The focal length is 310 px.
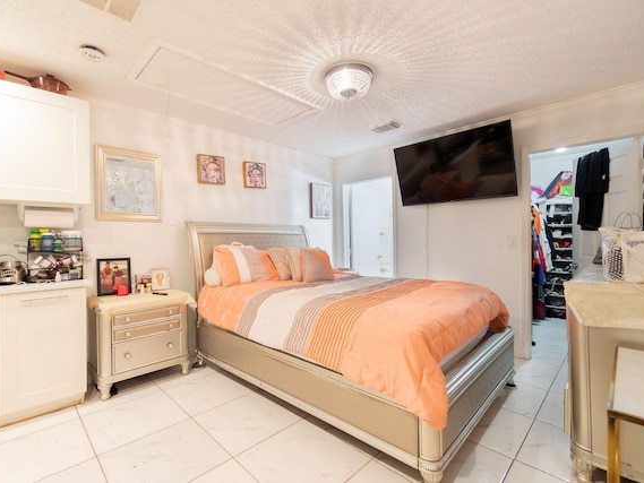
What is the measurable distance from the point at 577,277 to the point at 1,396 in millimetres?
3678

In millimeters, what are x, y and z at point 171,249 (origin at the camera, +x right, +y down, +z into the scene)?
(-1601, 84, 3244)

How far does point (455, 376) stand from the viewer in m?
1.75

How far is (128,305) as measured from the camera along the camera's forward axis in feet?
8.11

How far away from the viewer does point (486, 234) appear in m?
3.57

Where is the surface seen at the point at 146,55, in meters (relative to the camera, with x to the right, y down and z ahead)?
(-1.22, -1.29, 2.13)

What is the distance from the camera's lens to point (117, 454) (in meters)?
1.80

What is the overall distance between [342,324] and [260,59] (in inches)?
75.0

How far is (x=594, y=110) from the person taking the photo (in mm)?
2906

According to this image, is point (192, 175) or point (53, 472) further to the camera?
point (192, 175)

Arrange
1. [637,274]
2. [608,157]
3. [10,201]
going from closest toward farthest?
1. [637,274]
2. [10,201]
3. [608,157]

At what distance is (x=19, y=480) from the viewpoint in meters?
1.59

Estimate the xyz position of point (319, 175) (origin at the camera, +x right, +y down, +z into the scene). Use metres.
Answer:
(-0.04, -1.03, 4.87)

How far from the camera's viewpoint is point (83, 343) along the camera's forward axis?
91.1 inches

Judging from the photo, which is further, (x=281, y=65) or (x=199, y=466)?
(x=281, y=65)

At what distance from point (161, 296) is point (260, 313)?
1035 mm

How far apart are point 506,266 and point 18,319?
14.1 ft

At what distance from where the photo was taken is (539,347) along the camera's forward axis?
3629mm

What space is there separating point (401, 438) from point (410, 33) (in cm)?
235

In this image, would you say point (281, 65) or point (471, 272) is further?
point (471, 272)

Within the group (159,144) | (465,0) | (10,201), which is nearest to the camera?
(465,0)

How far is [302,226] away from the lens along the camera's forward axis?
14.5ft

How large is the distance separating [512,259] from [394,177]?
179 cm
